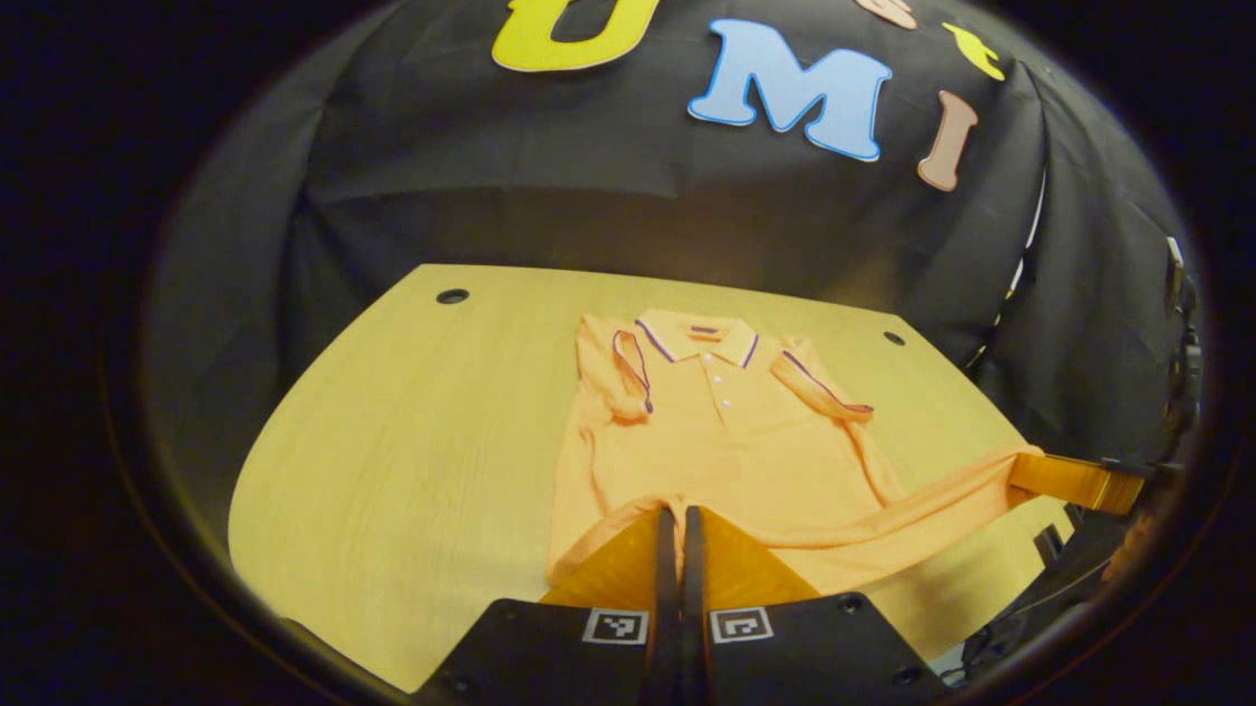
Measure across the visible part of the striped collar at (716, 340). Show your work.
Real size ≈ 16.4 cm
Edges: (646, 333), (755, 345)
Apparent size = √((755 − 646)² + (345 − 333)²) = 110 px
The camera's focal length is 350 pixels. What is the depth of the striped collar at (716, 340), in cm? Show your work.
Distance = focal length × real size ÷ apparent size = 350 × 16.4 ÷ 110 = 52.2 cm
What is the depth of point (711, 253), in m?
0.670
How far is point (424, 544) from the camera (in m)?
0.189
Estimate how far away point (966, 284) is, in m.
0.732
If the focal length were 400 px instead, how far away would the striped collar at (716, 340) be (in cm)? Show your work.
Distance = focal length × real size ÷ apparent size = 400 × 16.4 ÷ 110 = 59.6 cm
